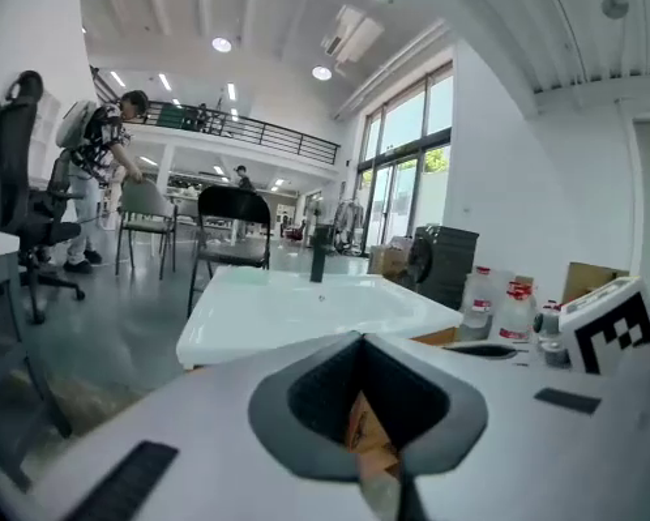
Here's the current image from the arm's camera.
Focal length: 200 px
> What's the depth to the basin at 296,303? Roughly is fine.
0.5 m
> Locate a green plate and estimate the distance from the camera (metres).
Green plate not found
